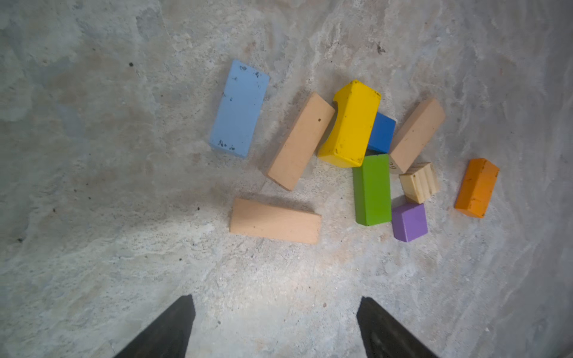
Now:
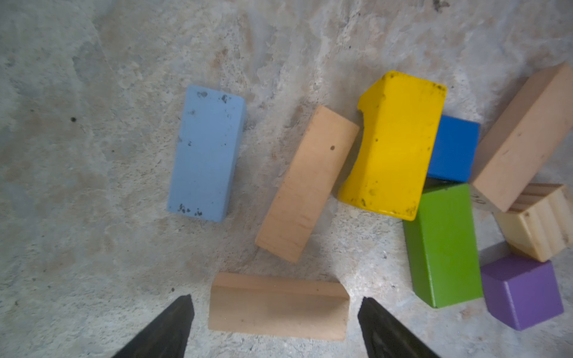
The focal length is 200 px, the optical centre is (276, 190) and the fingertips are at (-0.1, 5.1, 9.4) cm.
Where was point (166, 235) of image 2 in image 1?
[197, 166]
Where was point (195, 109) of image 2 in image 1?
[237, 77]
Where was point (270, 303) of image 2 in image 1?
[274, 214]
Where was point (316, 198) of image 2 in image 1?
[307, 150]
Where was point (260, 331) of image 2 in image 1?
[265, 235]
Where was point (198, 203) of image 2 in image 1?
[233, 141]
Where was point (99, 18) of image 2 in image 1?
out of view
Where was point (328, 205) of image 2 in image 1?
[311, 160]
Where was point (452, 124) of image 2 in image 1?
[382, 119]
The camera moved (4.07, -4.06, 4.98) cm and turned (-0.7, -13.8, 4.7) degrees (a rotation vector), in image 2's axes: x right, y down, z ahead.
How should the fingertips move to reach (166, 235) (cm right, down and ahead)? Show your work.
Match in image 1: (197, 166)
Lens distortion: small
Corrected for the turn = (197, 166) rotated by (0.7, 13.8, -4.7) degrees = (247, 169)
Shift in x = 247 − 166 = 81 px
Pixels from centre = 247 − 276 = -29 px
Depth = (focal length × move right − pixels from centre × move ahead) / shift = (200 × 4.07 − (-29) × 4.98) / 81 = (814 − (-144.42)) / 81 = 958.42 / 81 = 11.8 cm
Right of the camera ≈ -6.5 cm
Down from the camera ≈ 2.4 cm
From the fingertips = (right, down, depth) − fingertips = (-6.5, 2.4, 11.8) − (-0.1, 5.1, 9.4) = (-6.4, -2.7, 2.4) cm
Between the fingers? no
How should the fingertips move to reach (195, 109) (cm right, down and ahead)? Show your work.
Match in image 1: (237, 77)
Lens distortion: small
Corrected for the turn = (237, 77) rotated by (0.7, 13.8, -4.7) degrees = (276, 78)
Shift in x = 276 − 195 = 81 px
Pixels from centre = 276 − 276 = 0 px
Depth = (focal length × move right − pixels from centre × move ahead) / shift = (200 × 4.07 − 0 × 4.98) / 81 = (814 − 0) / 81 = 814 / 81 = 10.0 cm
Right of the camera ≈ -4.0 cm
Down from the camera ≈ -3.8 cm
From the fingertips = (right, down, depth) − fingertips = (-4.0, -3.8, 10.0) − (-0.1, 5.1, 9.4) = (-3.9, -8.9, 0.6) cm
Between the fingers? no
